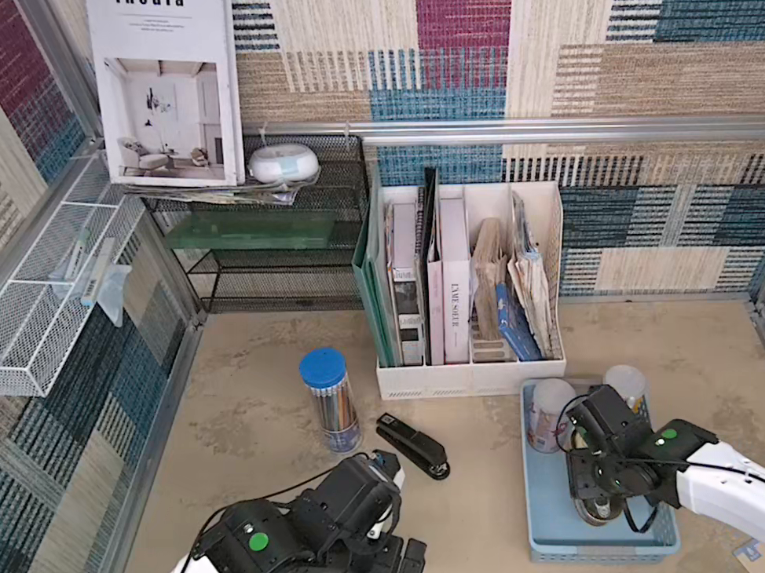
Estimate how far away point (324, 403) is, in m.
0.90
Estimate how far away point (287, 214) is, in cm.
110.1
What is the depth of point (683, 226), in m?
1.15
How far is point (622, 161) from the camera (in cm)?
103.7
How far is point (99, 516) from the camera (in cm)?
94.3
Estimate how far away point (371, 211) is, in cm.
89.4
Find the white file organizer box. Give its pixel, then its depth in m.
(472, 279), 0.957 m
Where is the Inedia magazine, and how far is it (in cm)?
(171, 111), 79.8 cm
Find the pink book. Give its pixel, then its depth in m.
(451, 321), 1.013 m
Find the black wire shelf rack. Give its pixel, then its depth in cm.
(266, 247), 97.0 cm
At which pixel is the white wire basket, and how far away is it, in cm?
(53, 294), 76.6 cm
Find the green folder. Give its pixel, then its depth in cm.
(371, 258), 84.7 cm
